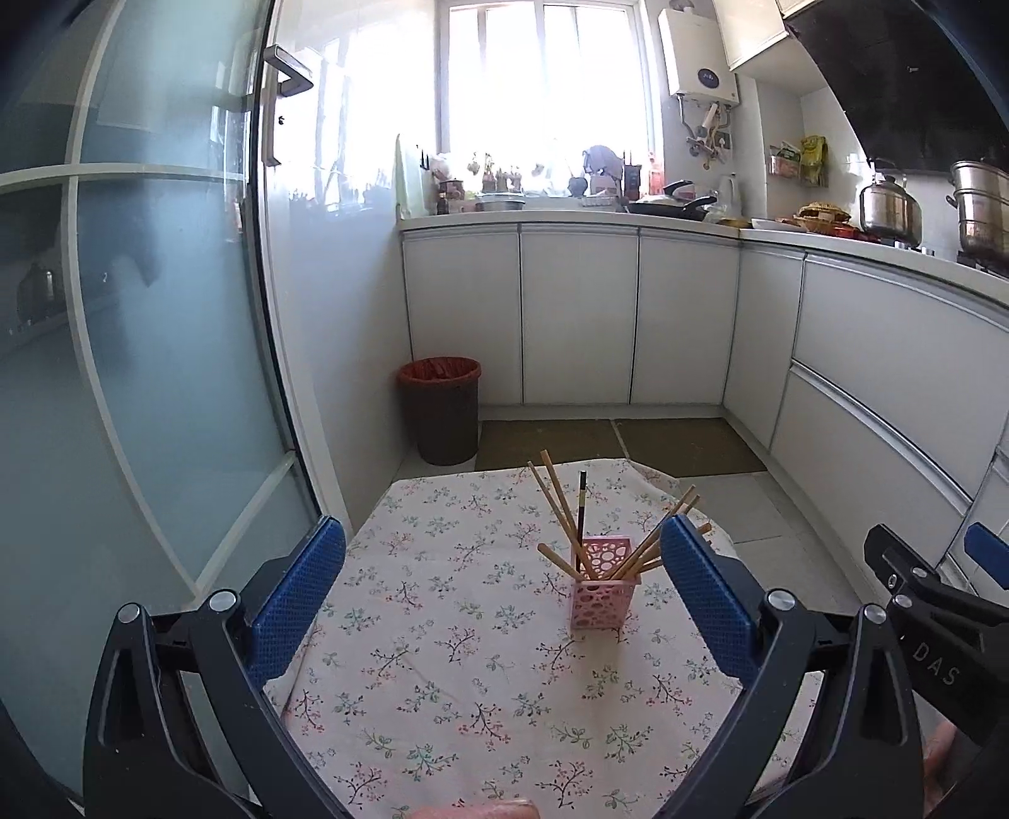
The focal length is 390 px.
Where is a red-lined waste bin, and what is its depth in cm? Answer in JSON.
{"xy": [436, 388], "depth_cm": 111.7}
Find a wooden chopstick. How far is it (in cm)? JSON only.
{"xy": [562, 564], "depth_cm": 33.6}
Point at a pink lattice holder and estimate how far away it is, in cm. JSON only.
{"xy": [600, 604], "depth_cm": 40.2}
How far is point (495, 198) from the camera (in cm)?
150.4
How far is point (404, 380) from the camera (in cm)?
115.0
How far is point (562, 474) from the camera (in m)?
0.71
